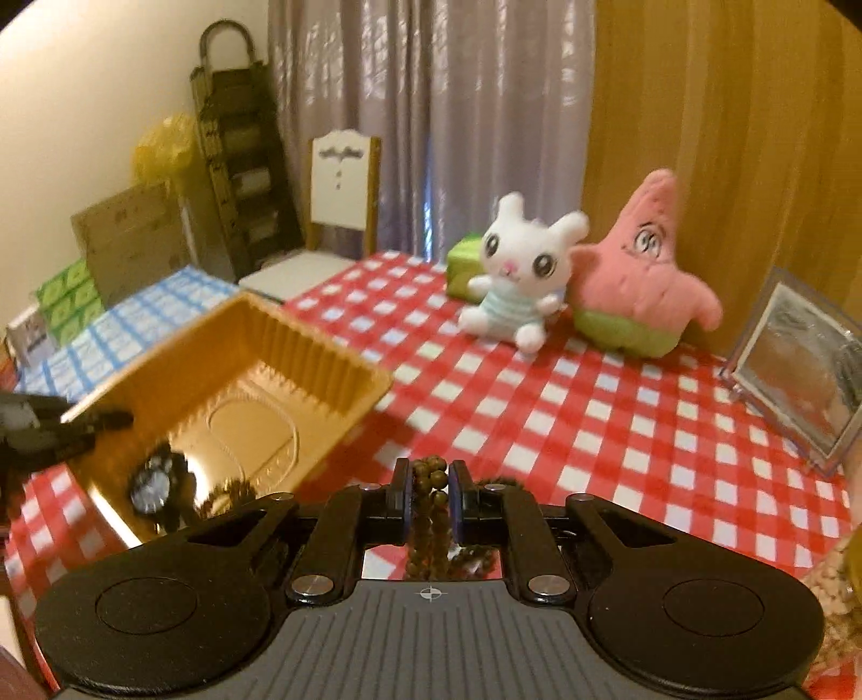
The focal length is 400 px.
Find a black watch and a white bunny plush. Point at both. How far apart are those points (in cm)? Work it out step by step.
Black watch: at (154, 485), depth ≈ 26.6 cm
White bunny plush: at (518, 275), depth ≈ 46.5 cm
Offset in the image plane ≈ 39.2 cm
Depth offset = 46.5 − 26.6 = 19.9 cm
Distance = √(offset in the image plane² + depth offset²) = √(39.2² + 19.9²) = 44.0 cm
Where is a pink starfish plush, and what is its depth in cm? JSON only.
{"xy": [641, 275], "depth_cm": 42.5}
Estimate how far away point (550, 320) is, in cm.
56.8
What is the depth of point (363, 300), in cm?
60.8
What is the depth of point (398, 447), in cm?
38.6
